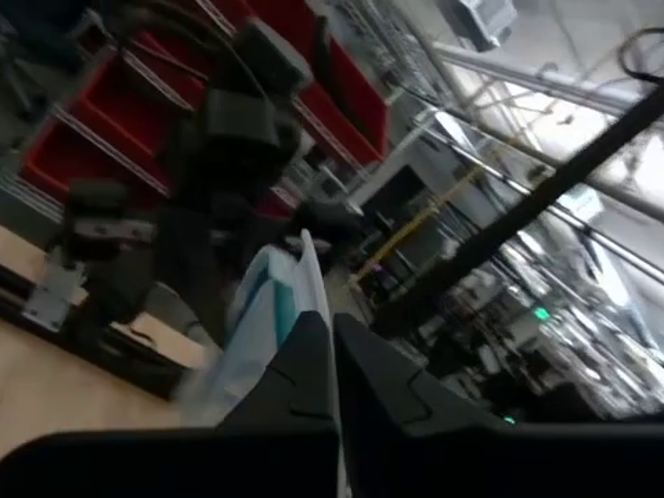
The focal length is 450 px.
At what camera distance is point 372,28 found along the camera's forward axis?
4424 mm

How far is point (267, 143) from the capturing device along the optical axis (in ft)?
0.87

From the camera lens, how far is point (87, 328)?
604mm

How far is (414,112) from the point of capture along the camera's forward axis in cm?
491.1

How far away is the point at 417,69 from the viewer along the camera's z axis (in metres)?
4.73

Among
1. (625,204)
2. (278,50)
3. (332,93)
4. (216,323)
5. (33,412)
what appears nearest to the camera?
(216,323)

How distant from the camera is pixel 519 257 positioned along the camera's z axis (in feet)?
17.25

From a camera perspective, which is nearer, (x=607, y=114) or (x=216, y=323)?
(x=216, y=323)

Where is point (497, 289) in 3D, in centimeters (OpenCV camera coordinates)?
(187.4, 46.8, 528.5)

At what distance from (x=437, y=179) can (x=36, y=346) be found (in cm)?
499.0

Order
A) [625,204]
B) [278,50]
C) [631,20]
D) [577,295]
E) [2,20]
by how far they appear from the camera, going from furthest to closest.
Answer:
[577,295], [625,204], [631,20], [2,20], [278,50]

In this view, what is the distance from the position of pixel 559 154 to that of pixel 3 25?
4594mm

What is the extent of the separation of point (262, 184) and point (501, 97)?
16.372ft

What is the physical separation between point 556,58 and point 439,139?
1437 mm

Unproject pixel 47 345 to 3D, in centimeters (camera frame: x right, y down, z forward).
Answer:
(-39.3, 13.3, 58.3)

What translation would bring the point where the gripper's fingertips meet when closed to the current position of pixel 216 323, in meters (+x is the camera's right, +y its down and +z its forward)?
(-0.062, 0.019, 0.123)

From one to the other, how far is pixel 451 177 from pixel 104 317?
16.288 feet

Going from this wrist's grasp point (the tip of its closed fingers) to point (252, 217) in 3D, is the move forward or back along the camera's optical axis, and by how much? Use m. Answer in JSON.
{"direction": "forward", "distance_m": 0.170}

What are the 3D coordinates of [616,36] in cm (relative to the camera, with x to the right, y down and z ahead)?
(197.7, -148.5, 329.9)

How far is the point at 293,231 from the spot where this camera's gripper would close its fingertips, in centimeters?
19.7

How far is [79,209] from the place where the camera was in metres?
0.24

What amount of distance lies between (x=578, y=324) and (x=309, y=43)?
14.569 ft

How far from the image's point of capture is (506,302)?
5.22 meters

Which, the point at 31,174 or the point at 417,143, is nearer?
the point at 31,174

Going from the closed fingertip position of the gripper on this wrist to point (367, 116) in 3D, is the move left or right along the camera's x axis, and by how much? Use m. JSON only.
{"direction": "right", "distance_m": 0.163}

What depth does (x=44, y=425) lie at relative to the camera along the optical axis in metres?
0.50

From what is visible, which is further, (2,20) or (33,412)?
(2,20)
